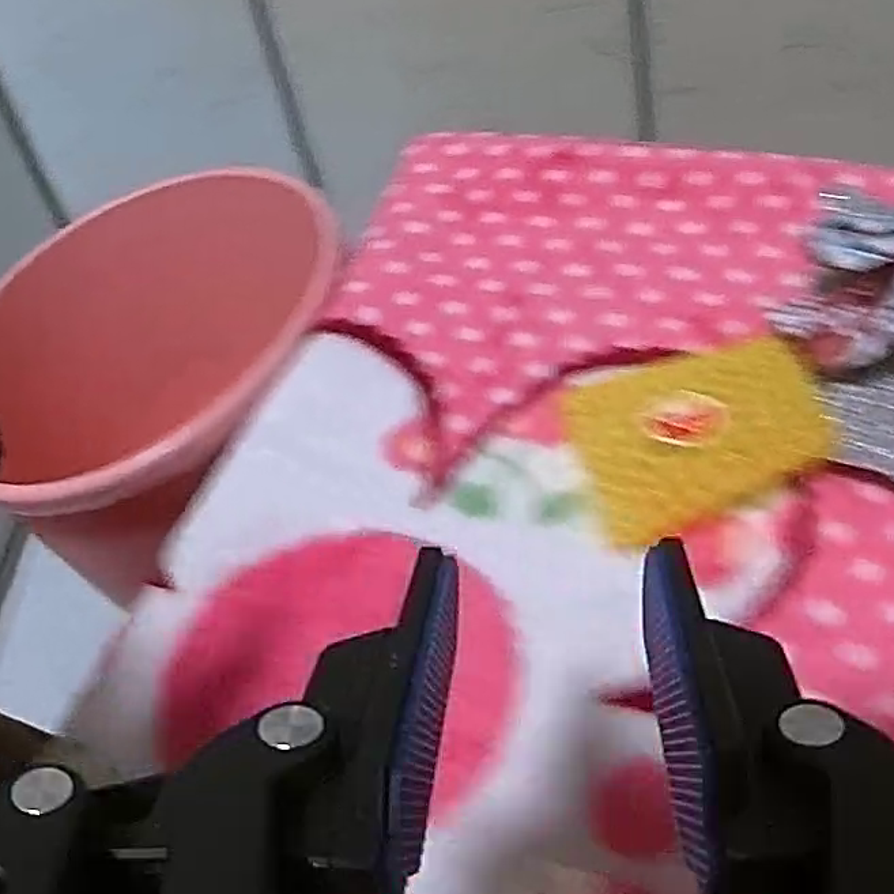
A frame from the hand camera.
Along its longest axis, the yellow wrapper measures seven centimetres.
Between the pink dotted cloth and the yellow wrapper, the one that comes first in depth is the yellow wrapper.
